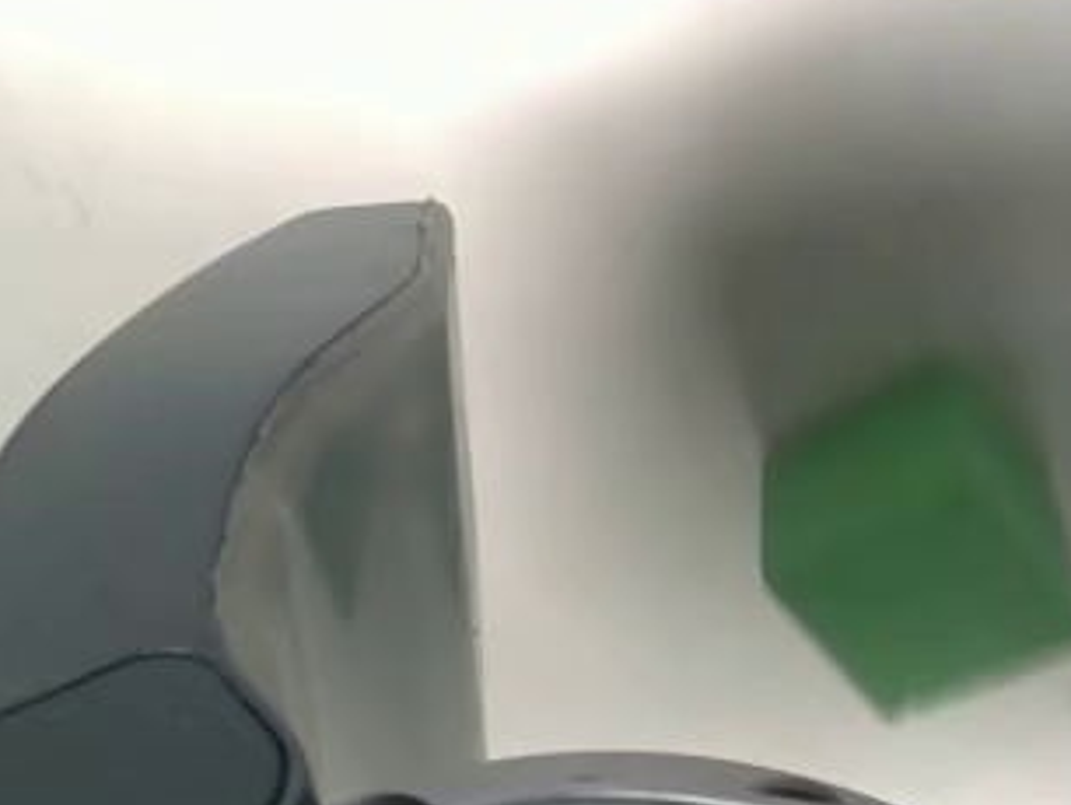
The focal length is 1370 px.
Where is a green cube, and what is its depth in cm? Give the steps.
Pixel: (915, 540)
Edges: (860, 399), (962, 686)
Apparent size = sqrt((962 - 860)^2 + (686 - 399)^2) = 305 px
Physical size ≈ 5.3 cm
Depth = focal length * physical size / apparent size = 1370 * 5.3 / 305 = 23.8 cm
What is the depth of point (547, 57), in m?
0.231
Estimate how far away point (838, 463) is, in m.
0.246
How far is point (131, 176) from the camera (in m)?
0.261
